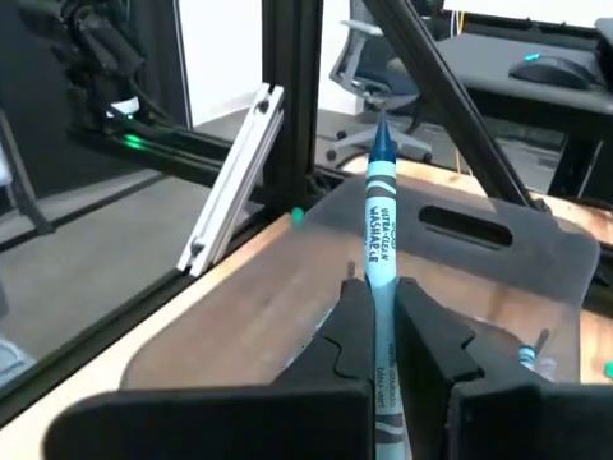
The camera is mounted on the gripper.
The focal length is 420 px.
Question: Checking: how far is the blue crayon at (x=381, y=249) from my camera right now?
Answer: Approximately 4.1 inches.

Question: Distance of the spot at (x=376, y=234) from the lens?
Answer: Approximately 4.1 inches.

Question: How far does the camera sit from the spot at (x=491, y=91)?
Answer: Approximately 24.2 inches.

